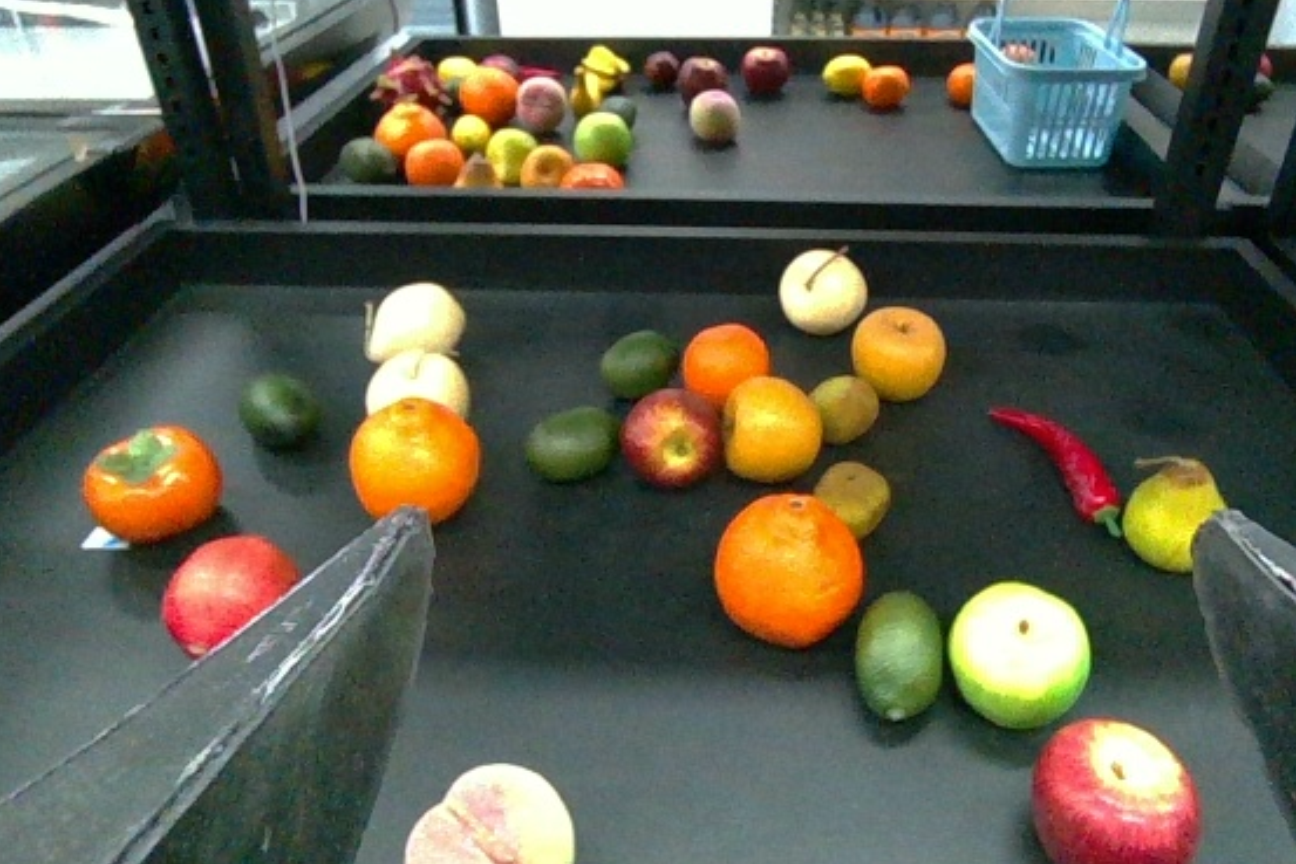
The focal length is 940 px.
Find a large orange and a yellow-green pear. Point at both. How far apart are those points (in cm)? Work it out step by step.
Large orange: pixel (788, 570), depth ≈ 58.7 cm
Yellow-green pear: pixel (1172, 511), depth ≈ 64.7 cm
Difference across the image ≈ 27.3 cm
Depth difference = 64.7 - 58.7 = 6.0 cm
Total distance = √(difference across the image² + depth difference²) = √(27.3² + 6.0²) = 28.0 cm
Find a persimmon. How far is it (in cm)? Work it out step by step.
Pixel: (151, 481)
Edges: (129, 439), (178, 536)
Size in the image = √((178 - 129)² + (536 - 439)²) = 109 px
Physical size ≈ 7.9 cm
Depth = focal length × physical size / size in the image = 940 × 7.9 / 109 = 68.1 cm
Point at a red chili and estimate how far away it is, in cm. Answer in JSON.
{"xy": [1083, 469], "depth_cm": 73.2}
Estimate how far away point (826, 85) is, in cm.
165.3
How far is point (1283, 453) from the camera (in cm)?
78.3
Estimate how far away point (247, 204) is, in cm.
105.6
